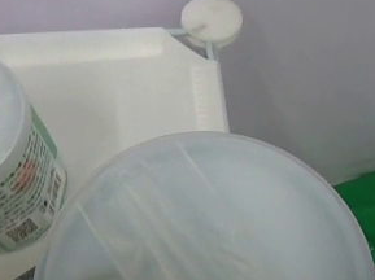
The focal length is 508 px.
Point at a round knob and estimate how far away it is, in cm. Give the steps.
Position in the image: (211, 17)
Opposite edges: (181, 18), (241, 22)
Size in pixels = √((241 − 181)² + (22 − 18)²) = 60 px
Actual size ≈ 3.5 cm
Depth = focal length × actual size / size in pixels = 508 × 3.5 / 60 = 29.6 cm
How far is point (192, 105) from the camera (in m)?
0.27
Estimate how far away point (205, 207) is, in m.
0.11
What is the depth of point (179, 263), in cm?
11.0
